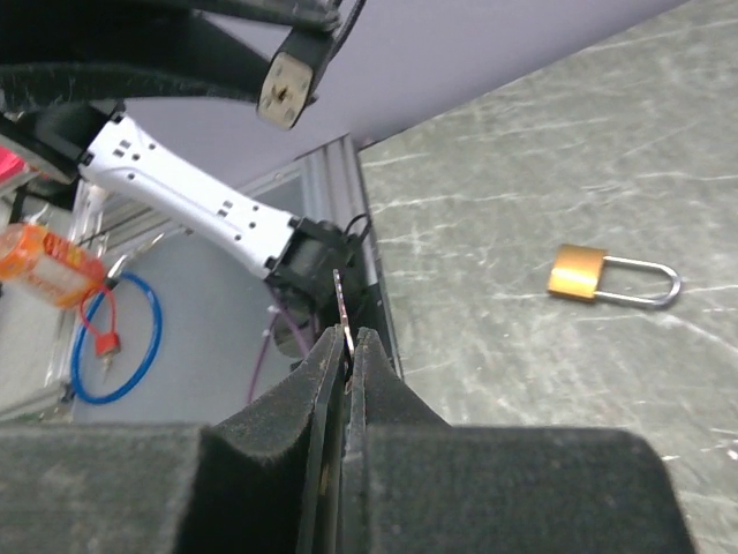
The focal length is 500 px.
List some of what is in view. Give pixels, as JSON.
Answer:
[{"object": "thin metal key", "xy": [340, 302]}]

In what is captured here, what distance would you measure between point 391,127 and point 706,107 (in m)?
0.407

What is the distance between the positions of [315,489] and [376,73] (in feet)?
2.285

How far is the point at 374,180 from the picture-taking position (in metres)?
0.707

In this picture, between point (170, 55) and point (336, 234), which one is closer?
point (170, 55)

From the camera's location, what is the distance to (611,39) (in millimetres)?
648

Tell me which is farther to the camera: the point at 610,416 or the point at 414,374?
the point at 414,374

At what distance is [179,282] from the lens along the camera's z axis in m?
0.772

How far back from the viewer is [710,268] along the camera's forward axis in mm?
464

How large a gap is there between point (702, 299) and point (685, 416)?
4.36 inches

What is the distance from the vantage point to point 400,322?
22.74 inches

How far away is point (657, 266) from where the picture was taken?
48.0 centimetres

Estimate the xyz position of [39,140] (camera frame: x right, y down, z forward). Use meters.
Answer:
(-0.282, -0.117, 0.425)

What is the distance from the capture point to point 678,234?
1.613 ft

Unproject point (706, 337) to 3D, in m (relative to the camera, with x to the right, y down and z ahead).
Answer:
(0.298, 0.054, 0.438)

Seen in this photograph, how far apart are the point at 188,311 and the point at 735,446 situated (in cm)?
65.5

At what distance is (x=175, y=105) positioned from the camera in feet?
2.262

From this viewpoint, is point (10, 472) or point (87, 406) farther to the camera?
point (87, 406)
